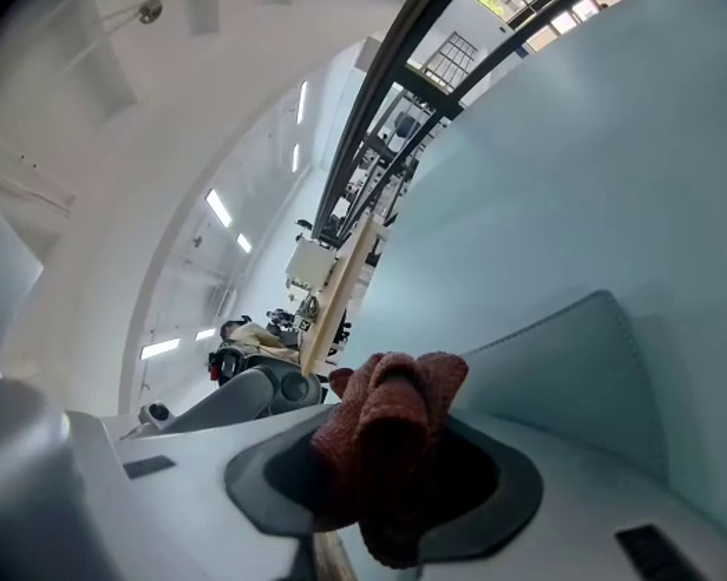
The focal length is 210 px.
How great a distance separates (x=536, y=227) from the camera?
4.86 inches

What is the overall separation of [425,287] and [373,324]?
0.13 m

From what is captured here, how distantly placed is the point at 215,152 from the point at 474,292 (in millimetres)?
2335

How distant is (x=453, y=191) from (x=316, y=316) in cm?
94.9

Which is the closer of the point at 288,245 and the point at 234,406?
the point at 234,406

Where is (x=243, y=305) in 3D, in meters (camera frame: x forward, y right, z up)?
(5.208, -3.223, -0.359)

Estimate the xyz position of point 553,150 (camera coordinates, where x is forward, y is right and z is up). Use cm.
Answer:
(12.5, 16.7, 13.2)

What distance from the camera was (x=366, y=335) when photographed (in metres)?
0.34

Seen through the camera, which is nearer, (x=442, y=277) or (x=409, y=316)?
(x=442, y=277)

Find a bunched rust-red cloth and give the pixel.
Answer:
[388, 426]

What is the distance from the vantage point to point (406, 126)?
2692 millimetres

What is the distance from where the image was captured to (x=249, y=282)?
17.300 feet

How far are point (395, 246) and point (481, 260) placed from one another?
24.9cm

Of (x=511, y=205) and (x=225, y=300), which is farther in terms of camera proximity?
(x=225, y=300)

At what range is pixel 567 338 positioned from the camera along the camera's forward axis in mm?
71

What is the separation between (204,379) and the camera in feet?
15.35

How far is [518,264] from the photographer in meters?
0.13

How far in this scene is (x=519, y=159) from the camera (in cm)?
16.3
